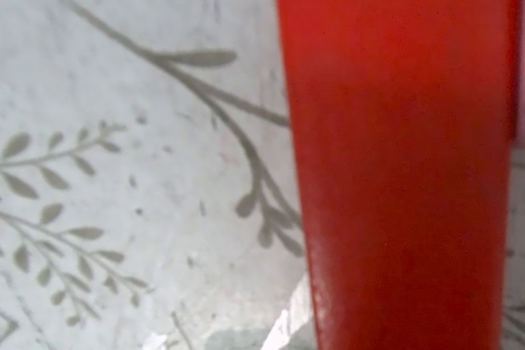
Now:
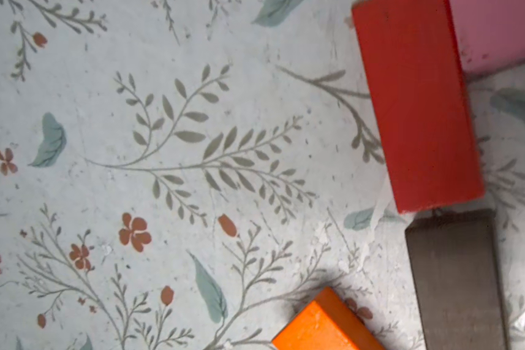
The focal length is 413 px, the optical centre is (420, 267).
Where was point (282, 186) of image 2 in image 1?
[69, 257]
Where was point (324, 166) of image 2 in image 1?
[172, 237]
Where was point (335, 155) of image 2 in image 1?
[197, 222]
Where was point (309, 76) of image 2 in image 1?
[147, 44]
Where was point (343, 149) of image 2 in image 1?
[216, 214]
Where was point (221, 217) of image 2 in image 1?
out of view
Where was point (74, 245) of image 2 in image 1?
out of view
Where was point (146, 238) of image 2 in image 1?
out of view
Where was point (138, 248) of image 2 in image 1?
out of view
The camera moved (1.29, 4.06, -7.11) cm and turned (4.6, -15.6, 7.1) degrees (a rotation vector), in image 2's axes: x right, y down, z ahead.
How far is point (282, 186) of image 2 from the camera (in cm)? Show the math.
Same point in image 1: (69, 257)
Lens distortion: small, but non-square pixels can throw off triangulation
Estimated depth ≈ 16.1 cm
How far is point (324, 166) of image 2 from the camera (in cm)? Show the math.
Same point in image 1: (172, 237)
Lens distortion: small, but non-square pixels can throw off triangulation
Estimated depth ≈ 15.4 cm
